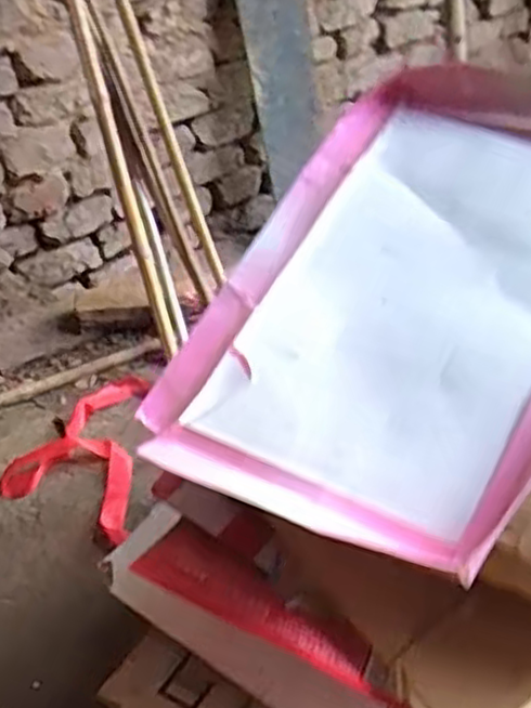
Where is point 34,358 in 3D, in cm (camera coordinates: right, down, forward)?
(-37.1, 1.3, 129.8)

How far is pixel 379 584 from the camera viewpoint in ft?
1.84

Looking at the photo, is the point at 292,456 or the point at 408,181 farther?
the point at 408,181

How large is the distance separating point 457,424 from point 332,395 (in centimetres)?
9.3

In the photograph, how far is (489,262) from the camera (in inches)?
22.65

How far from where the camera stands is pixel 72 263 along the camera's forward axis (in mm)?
1389

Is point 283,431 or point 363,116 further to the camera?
point 363,116

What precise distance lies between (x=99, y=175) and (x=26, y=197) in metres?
0.12

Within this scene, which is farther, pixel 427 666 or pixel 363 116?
pixel 363 116

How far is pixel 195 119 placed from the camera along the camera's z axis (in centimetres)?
144.7

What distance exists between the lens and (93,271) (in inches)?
55.67

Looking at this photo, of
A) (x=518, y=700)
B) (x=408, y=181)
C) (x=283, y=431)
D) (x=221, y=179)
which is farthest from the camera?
(x=221, y=179)

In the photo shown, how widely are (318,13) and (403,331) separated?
1119 millimetres

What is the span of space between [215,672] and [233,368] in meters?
0.30

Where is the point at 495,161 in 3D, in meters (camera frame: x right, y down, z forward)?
(0.179, -0.145, 0.628)

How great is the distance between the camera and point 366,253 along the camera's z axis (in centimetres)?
61.8

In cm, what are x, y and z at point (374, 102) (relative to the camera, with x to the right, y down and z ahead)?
(9.5, -21.1, 70.8)

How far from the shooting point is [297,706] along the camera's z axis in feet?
2.01

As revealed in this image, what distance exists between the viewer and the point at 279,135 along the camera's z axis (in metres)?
1.47

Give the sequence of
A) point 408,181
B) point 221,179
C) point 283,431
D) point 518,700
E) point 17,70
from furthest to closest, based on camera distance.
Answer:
1. point 221,179
2. point 17,70
3. point 408,181
4. point 283,431
5. point 518,700

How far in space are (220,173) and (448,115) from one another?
0.89 m

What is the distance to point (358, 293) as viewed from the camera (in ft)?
1.96

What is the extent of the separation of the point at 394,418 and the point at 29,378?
87.2 cm
